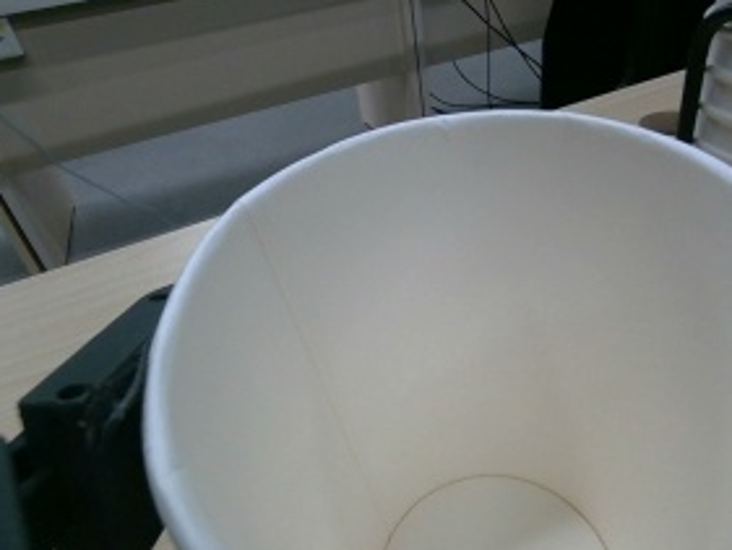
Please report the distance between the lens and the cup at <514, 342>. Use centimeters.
10.3 centimeters.
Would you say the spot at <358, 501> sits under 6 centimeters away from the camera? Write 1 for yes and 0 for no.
0
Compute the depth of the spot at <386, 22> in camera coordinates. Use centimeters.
157.8 centimeters.
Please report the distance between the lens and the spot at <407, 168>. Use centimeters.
9.0 centimeters.
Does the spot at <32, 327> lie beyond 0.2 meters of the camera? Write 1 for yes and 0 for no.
1
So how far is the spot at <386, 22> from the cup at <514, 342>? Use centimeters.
164.4 centimeters.
